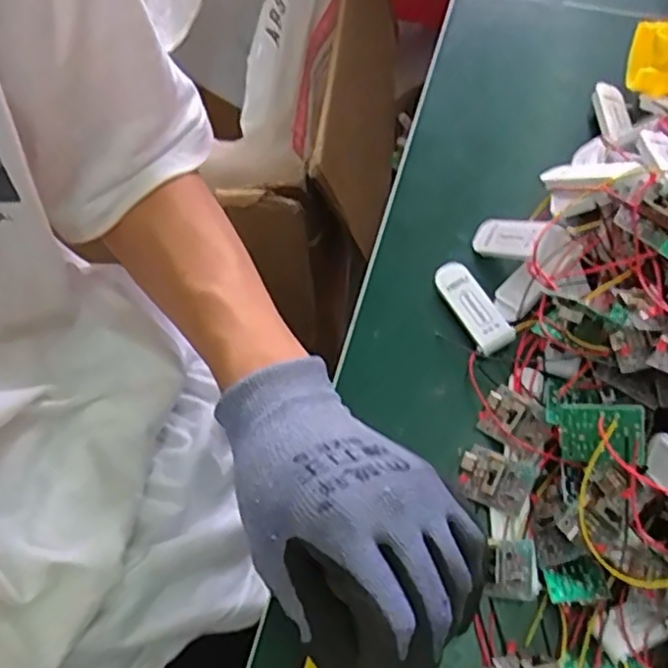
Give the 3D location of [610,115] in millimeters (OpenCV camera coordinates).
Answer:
(174, -135, 413)

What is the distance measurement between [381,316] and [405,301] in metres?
0.017

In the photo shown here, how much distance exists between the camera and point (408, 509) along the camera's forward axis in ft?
0.832

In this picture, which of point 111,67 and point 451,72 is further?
point 451,72

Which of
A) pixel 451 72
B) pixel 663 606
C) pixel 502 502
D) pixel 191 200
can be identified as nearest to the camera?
pixel 663 606

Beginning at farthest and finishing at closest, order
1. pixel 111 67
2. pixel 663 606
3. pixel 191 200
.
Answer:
pixel 191 200 → pixel 111 67 → pixel 663 606

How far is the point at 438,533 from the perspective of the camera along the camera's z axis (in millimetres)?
261

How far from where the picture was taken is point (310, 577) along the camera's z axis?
0.260 meters

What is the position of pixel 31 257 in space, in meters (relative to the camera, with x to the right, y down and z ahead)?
(-0.160, -0.039, 0.365)

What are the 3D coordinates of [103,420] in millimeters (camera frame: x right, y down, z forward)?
(-135, 53, 392)

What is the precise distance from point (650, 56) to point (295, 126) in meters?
0.543

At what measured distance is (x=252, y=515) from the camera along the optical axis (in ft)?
0.911

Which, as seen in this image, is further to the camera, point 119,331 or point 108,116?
point 119,331

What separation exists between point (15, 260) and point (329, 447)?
0.203m

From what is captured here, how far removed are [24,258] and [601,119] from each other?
1.149 feet

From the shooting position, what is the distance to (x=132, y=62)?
0.343 meters

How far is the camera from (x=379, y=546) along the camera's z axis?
244 mm

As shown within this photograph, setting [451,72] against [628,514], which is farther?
[451,72]

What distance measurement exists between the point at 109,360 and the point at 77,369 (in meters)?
0.019

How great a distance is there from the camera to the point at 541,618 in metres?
0.289

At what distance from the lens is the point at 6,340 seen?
1.242 ft

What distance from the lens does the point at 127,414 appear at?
1.302 ft

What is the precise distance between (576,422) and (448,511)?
0.071 m
